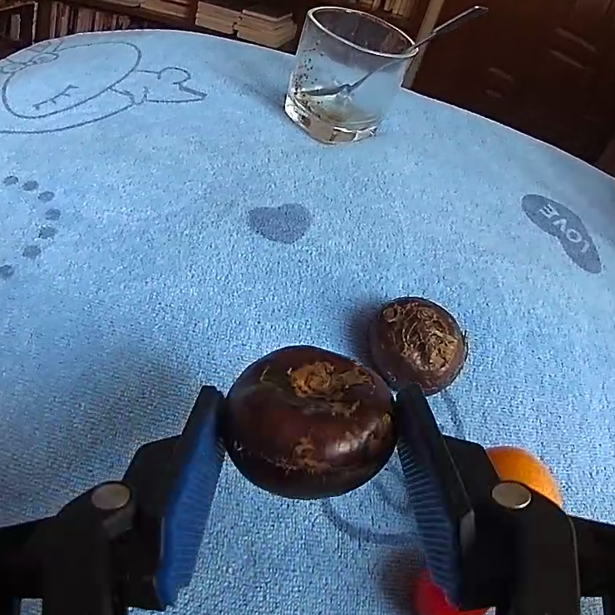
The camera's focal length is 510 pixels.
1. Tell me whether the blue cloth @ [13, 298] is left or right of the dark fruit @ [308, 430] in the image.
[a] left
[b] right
a
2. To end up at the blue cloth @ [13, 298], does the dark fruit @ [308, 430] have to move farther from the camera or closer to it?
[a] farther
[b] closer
a
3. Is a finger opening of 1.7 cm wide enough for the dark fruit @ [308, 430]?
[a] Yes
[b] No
b
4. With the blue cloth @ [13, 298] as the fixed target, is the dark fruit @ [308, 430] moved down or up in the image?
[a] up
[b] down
a
